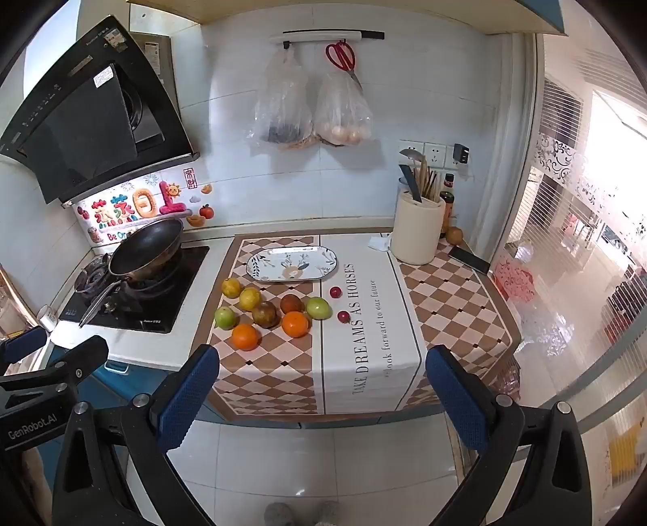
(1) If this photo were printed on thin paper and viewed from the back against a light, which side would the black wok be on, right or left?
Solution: Right
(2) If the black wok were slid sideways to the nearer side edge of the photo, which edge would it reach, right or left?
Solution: Left
